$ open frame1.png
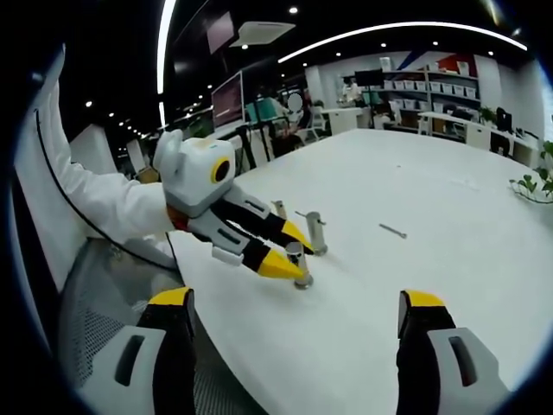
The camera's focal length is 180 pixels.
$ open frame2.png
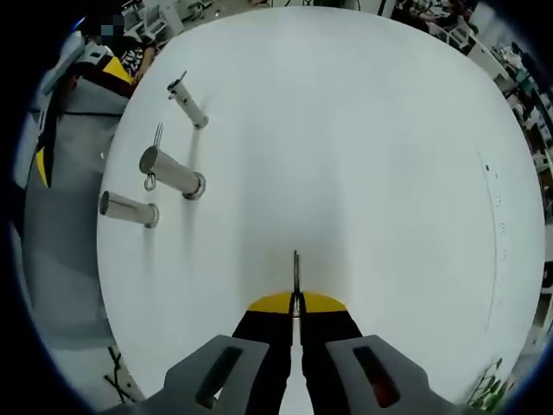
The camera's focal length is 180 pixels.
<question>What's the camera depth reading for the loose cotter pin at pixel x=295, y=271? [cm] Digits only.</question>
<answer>13</answer>
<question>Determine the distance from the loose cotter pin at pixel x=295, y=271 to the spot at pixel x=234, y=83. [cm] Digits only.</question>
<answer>22</answer>
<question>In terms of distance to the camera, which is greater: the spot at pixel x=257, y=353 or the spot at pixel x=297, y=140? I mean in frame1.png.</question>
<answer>spot at pixel x=297, y=140</answer>
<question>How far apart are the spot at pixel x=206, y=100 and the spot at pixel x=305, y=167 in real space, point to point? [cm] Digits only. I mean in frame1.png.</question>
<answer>511</answer>
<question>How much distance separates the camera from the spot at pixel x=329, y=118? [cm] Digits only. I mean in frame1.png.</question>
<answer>319</answer>
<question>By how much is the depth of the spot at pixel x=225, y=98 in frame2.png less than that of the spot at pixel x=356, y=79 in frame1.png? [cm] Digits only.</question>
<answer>272</answer>
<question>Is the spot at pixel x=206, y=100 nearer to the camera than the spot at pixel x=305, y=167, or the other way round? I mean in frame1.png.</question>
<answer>spot at pixel x=305, y=167</answer>
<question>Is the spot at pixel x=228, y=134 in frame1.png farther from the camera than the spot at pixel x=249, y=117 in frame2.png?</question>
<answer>yes</answer>
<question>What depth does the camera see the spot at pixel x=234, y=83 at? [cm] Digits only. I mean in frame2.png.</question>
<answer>17</answer>
